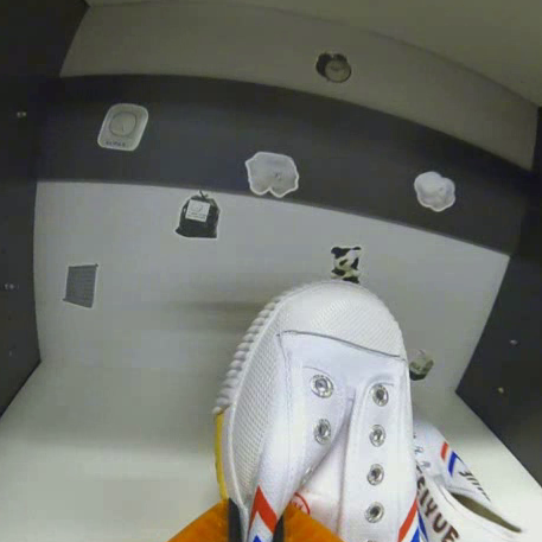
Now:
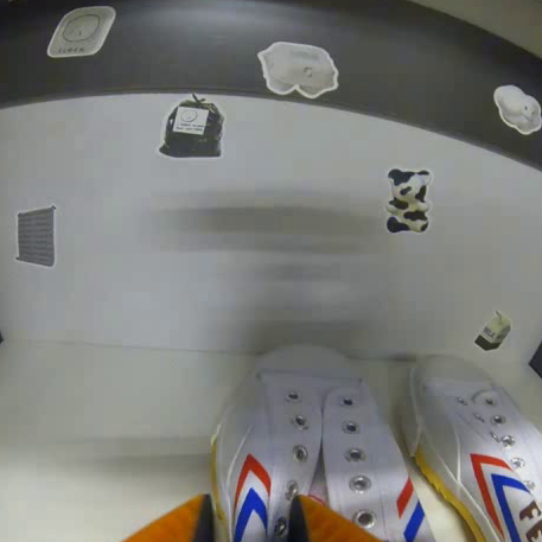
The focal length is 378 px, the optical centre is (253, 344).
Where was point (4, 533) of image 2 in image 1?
[55, 490]
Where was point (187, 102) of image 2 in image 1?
[196, 197]
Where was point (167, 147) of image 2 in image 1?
[180, 229]
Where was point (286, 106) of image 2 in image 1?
[262, 201]
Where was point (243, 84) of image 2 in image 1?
[234, 185]
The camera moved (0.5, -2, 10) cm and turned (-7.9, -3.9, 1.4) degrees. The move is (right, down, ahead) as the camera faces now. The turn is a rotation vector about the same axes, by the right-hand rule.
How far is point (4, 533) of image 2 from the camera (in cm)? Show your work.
Same point in image 1: (55, 490)
Lens distortion: too large to triangulate
Depth by eye ≈ 13.1 cm
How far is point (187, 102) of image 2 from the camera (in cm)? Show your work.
Same point in image 1: (196, 197)
Lens distortion: too large to triangulate
Depth by eye ≈ 17.2 cm
